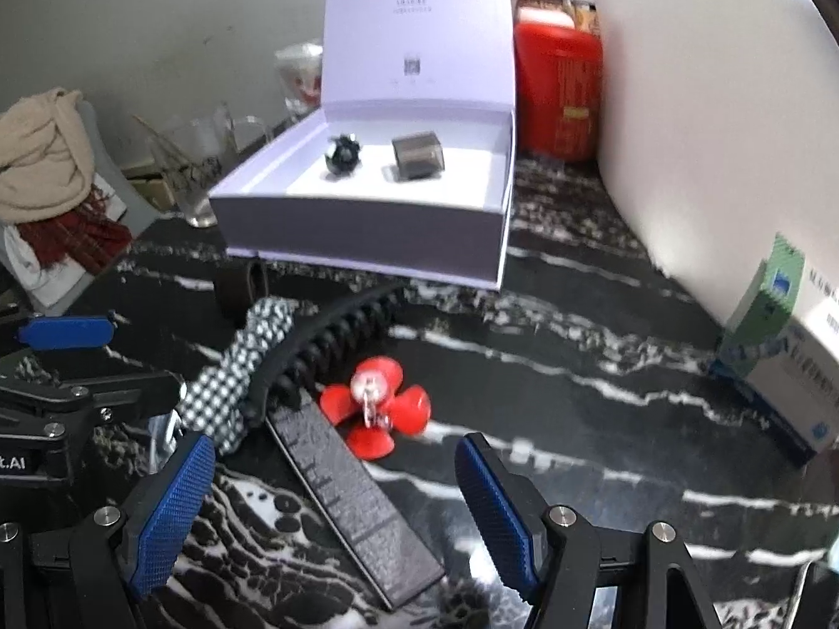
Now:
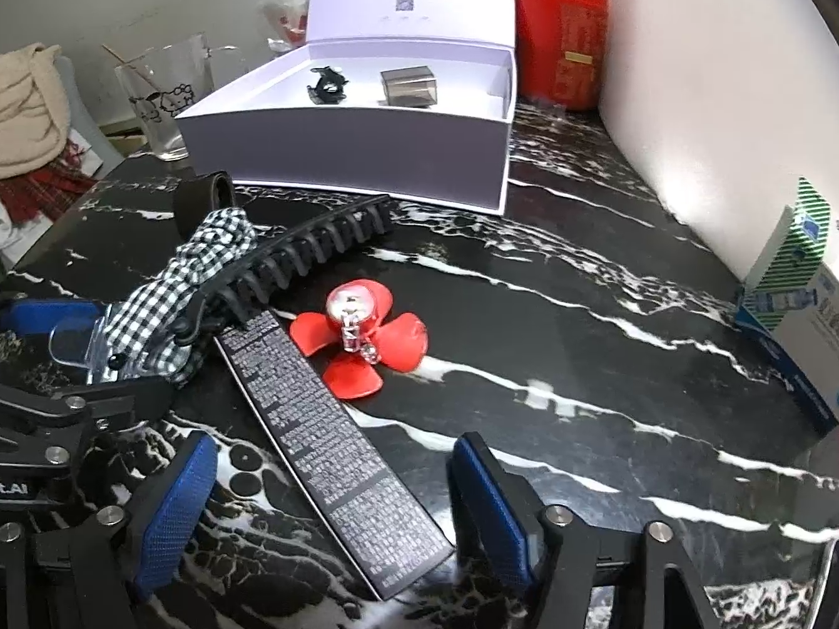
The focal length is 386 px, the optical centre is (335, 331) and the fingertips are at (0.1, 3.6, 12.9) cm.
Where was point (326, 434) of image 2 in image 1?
[352, 487]
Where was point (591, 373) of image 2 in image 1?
[570, 430]
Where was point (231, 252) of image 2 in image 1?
[277, 340]
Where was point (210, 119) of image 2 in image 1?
[241, 201]
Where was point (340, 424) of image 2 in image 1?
[362, 479]
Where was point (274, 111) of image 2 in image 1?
[299, 199]
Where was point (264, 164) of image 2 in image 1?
[290, 242]
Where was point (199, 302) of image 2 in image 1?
[263, 391]
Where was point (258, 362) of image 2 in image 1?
[297, 431]
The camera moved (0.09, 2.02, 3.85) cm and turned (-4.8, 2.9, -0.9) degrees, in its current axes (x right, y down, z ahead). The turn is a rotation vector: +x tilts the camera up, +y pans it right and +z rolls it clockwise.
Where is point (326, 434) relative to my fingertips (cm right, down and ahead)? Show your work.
In image 1: (352, 487)
Lens distortion: too large to triangulate
Depth ≈ 11.7 cm
Right of the camera = (x - centre x) * depth / focal length = (326 - 335) * 11.7 / 386 = -0.3 cm
Down from the camera = (y - centre y) * depth / focal length = (434 - 331) * 11.7 / 386 = 3.1 cm
From the fingertips = (right, down, depth) - fingertips = (-0.3, 3.1, 11.7) - (0.1, 3.6, 12.9) = (-0.4, -0.5, -1.2) cm
Between the fingers? yes
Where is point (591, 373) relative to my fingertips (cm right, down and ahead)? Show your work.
In image 1: (570, 430)
Lens distortion: noticeable, but triangulation still works here
With the camera's turn undone = (570, 430) rotated by (4.8, -2.9, 0.9) degrees = (539, 397)
Disparity in x = 539 - 591 = -52 px
Pixels from centre = 539 - 335 = 204 px
Depth = (focal length * move right - pixels from centre * move ahead) / disparity = (386 * 0.09 - 204 * 3.85) / (-52) = (34.74 - 785.4) / (-52) = -750.66 / (-52) = 14.4 cm
Right of the camera ≈ 11.4 cm
Down from the camera ≈ 1.9 cm
From the fingertips = (right, down, depth) - fingertips = (11.4, 1.9, 14.4) - (0.1, 3.6, 12.9) = (11.3, -1.7, 1.5) cm
Between the fingers? no
